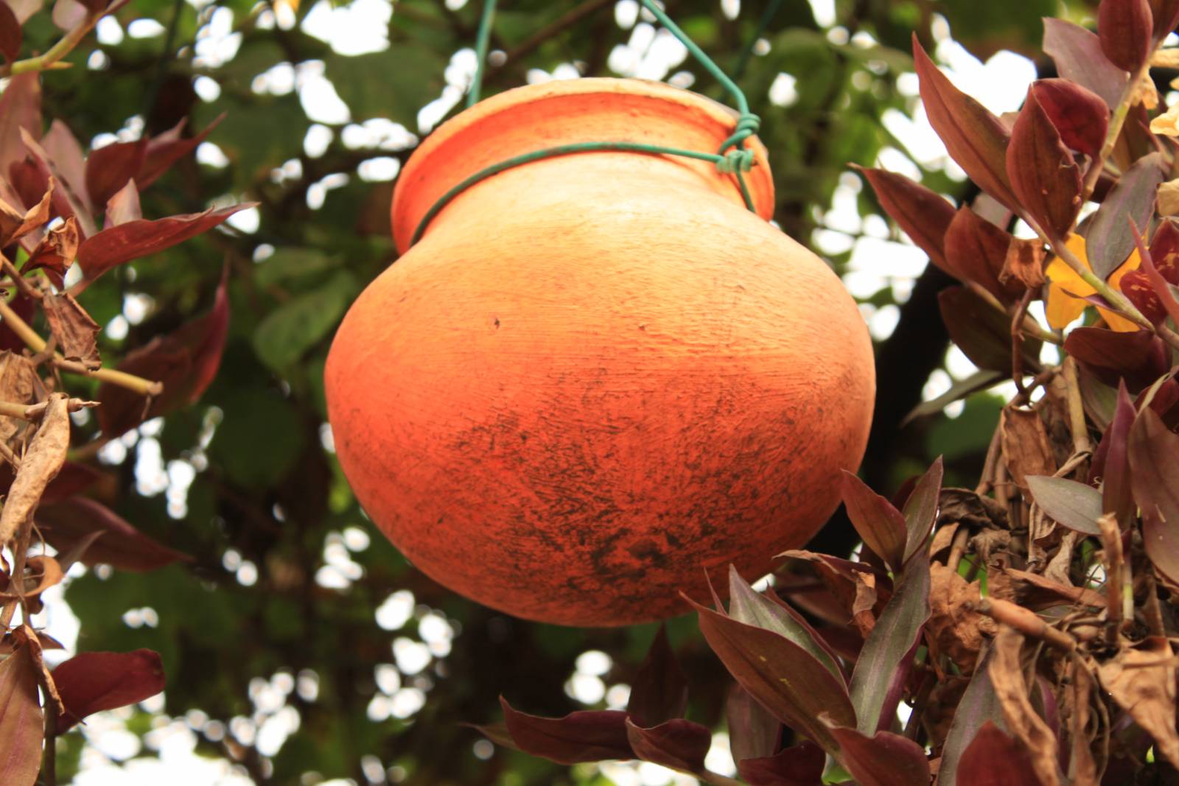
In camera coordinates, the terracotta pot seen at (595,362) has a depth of 548 millimetres.
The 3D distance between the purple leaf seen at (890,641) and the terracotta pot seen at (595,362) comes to 118 millimetres.
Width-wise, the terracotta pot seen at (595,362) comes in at 167 millimetres.
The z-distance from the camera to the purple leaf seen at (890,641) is 515 millimetres.
